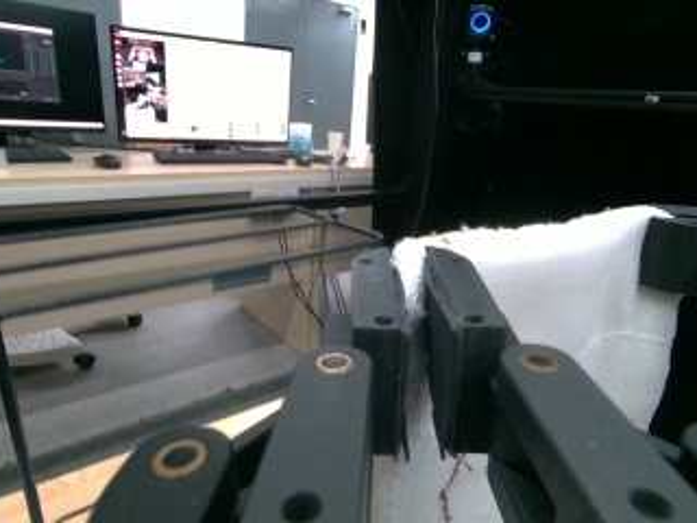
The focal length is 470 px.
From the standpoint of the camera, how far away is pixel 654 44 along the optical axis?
41.44 inches

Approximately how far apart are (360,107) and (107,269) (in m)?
4.27

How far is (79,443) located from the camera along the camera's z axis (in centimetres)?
134.4

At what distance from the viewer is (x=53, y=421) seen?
1.42 metres

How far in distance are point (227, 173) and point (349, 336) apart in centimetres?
145.8

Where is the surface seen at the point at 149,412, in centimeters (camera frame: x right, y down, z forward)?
(-62.4, 47.5, 149.0)

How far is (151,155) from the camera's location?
1609 millimetres

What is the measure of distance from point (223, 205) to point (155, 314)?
1180mm

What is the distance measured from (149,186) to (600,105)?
1.18 meters

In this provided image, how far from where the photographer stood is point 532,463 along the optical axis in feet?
0.21

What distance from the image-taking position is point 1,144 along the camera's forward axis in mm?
1485

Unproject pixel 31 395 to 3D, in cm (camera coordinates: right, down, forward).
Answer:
(-101.7, 43.0, 152.7)

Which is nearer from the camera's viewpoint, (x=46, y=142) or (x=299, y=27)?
(x=46, y=142)

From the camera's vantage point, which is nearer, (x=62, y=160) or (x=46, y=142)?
(x=62, y=160)

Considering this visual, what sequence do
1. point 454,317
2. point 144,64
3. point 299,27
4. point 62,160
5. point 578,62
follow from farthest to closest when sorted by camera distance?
point 299,27
point 144,64
point 62,160
point 578,62
point 454,317

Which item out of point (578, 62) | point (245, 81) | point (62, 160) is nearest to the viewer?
point (578, 62)

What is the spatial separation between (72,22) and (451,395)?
177.2 centimetres

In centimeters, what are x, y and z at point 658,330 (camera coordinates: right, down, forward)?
(10.8, 2.4, 16.0)

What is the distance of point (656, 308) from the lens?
0.16 meters

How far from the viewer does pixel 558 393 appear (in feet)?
0.20

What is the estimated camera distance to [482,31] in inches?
53.47

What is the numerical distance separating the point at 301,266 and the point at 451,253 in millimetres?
1627
